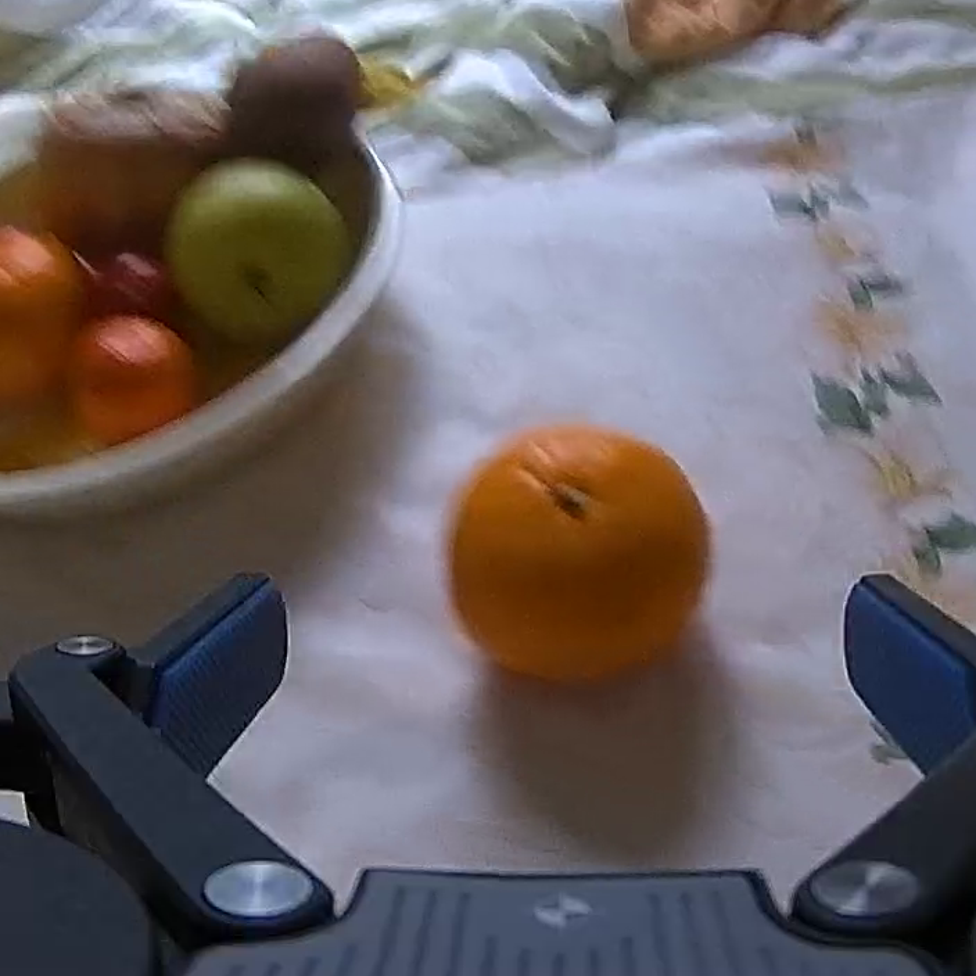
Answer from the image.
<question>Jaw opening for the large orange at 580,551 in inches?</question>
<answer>Approx. 2.1 inches</answer>
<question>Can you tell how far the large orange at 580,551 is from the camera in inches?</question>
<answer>Approx. 7.8 inches</answer>
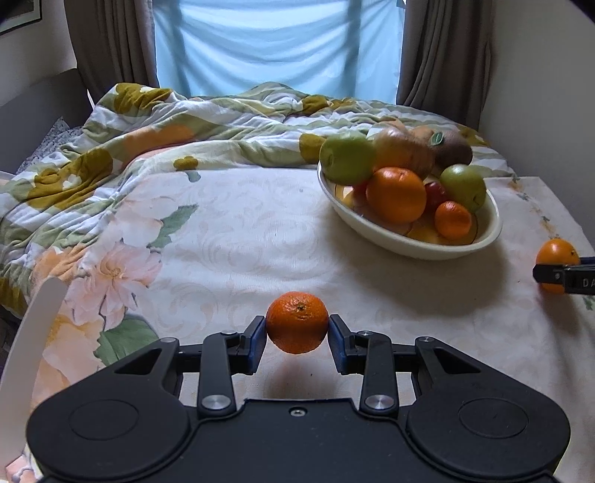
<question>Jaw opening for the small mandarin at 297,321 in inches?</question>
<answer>Approx. 1.2 inches</answer>
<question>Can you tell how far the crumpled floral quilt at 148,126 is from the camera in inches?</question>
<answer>Approx. 27.1 inches</answer>
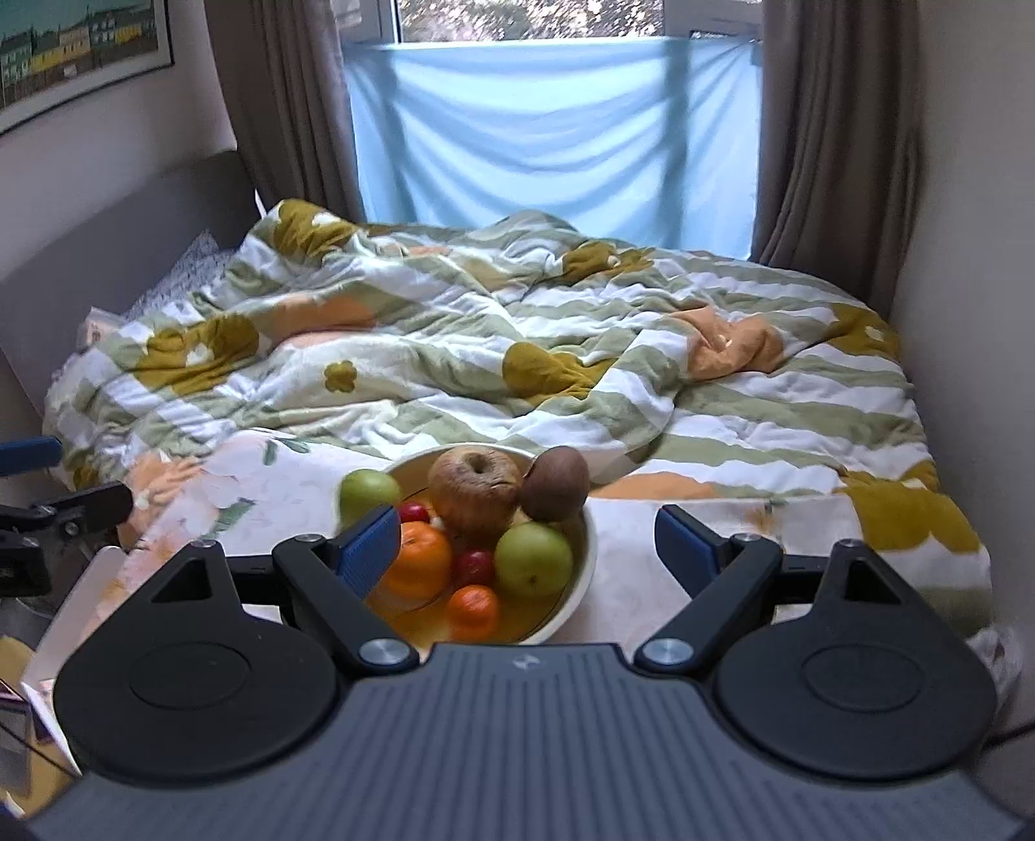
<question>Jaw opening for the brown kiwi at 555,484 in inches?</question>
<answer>Approx. 1.7 inches</answer>
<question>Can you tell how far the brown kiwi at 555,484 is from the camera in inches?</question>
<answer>Approx. 12.8 inches</answer>
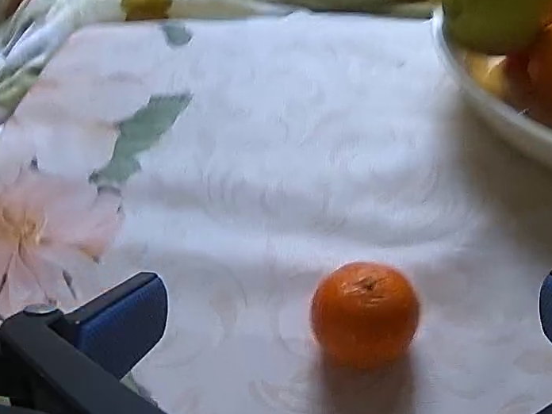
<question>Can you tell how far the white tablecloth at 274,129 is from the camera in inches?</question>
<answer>Approx. 10.8 inches</answer>
